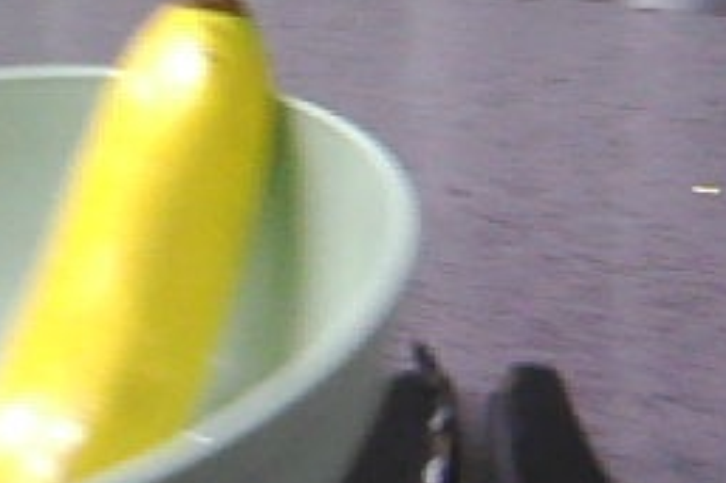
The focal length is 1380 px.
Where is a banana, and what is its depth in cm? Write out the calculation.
Pixel: (100, 362)
Endpoints: (39, 261), (213, 348)
Apparent size = √((213 - 39)² + (348 - 261)²) = 195 px
Physical size ≈ 4.1 cm
Distance from the camera = focal length · physical size / apparent size = 1380 · 4.1 / 195 = 29.0 cm
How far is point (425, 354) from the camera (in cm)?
39.2
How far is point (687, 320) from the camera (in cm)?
41.9
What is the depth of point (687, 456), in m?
0.36
